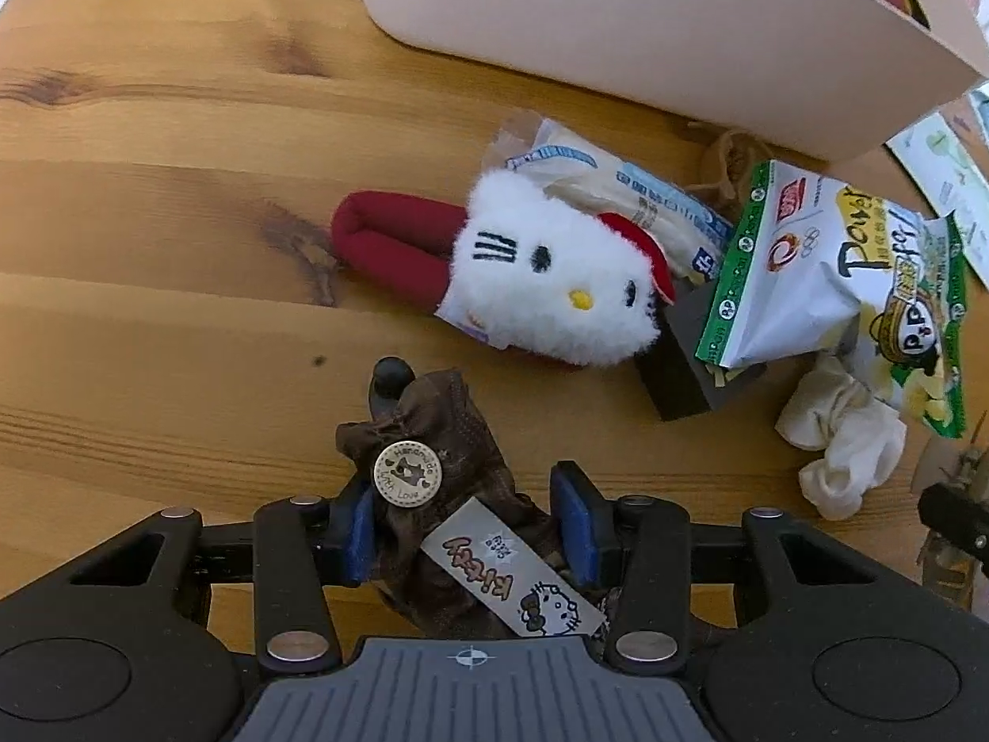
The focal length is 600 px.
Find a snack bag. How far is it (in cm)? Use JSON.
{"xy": [829, 266], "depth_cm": 16.5}
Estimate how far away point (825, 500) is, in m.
0.20
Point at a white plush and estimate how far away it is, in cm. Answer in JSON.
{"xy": [507, 302], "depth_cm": 16.9}
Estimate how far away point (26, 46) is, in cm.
19.5
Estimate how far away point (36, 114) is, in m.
0.19
